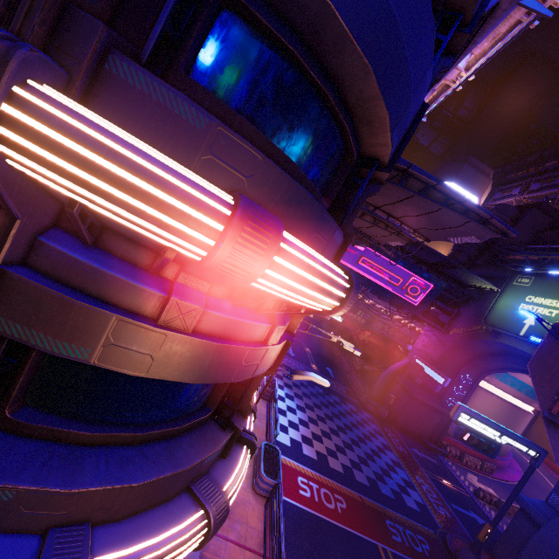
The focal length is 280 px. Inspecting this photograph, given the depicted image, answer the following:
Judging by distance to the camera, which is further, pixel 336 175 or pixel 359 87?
pixel 336 175

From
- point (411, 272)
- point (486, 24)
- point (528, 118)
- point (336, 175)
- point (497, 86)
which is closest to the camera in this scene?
point (336, 175)

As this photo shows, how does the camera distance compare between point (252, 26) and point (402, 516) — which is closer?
point (252, 26)

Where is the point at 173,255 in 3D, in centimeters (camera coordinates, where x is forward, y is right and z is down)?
(279, -106, -24)

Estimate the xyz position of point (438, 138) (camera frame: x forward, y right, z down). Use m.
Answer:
(72.88, 41.33, -36.78)

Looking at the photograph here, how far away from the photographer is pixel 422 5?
363 cm

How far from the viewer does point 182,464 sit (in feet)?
15.1

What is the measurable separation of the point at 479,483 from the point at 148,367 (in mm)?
35750

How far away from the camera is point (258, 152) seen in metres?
3.15

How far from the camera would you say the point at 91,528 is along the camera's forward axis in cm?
377

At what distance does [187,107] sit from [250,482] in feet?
46.1

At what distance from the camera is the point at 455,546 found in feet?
50.6

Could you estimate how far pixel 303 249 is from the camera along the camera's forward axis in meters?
3.26

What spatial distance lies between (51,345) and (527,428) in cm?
8086

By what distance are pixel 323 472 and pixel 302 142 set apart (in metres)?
17.4

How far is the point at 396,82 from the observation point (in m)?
3.95

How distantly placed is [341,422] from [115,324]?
23.9m

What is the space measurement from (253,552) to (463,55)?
55.2ft

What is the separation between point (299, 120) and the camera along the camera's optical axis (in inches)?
159

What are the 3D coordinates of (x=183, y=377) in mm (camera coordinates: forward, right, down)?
(3707, -1268, 1303)

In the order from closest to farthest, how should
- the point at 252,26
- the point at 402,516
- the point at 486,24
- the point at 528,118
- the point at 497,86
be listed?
the point at 252,26 < the point at 486,24 < the point at 402,516 < the point at 497,86 < the point at 528,118

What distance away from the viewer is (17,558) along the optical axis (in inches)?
125
